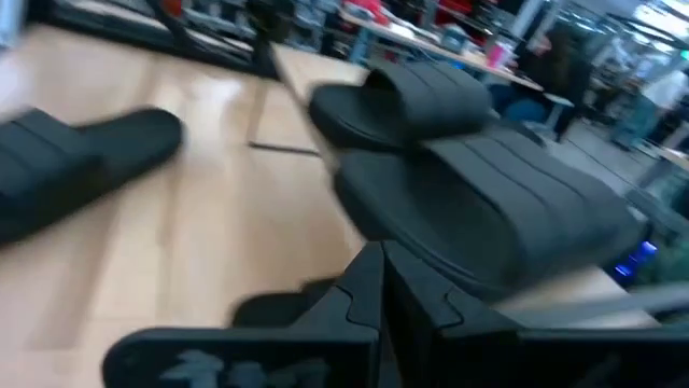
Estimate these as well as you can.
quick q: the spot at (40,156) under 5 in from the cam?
No
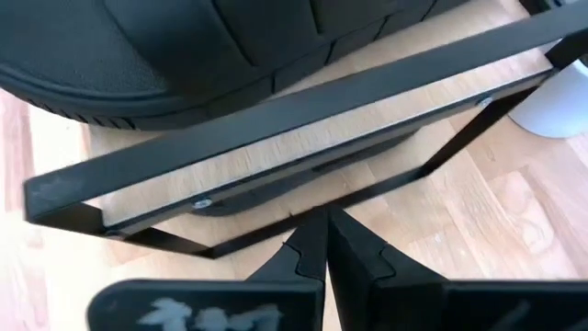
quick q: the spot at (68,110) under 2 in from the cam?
No
